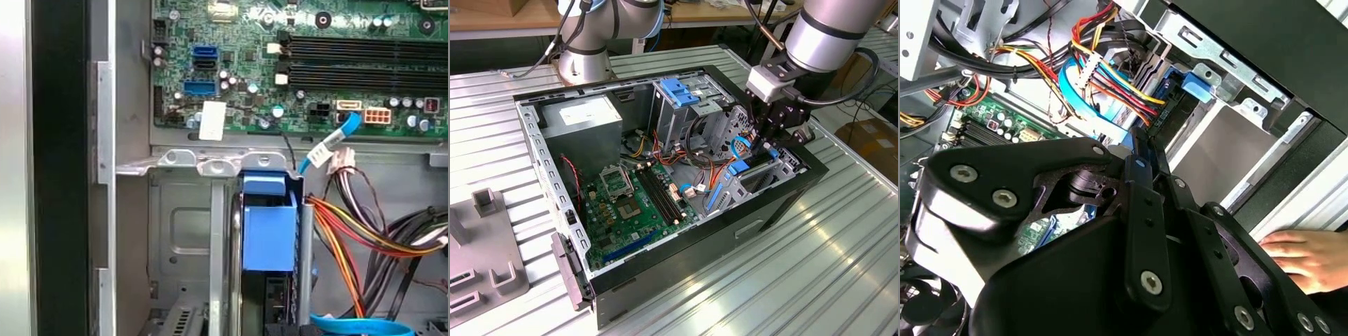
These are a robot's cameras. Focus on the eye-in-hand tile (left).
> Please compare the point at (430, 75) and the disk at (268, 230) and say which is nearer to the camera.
The disk at (268, 230).
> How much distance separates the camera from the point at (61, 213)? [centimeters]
15.6 centimeters.
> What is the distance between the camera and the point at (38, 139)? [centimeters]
15.5 centimeters.
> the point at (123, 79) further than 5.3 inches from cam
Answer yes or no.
Yes.
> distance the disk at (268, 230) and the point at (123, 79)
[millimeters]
139 millimeters.
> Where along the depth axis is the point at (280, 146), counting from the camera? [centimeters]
31.2 centimeters.
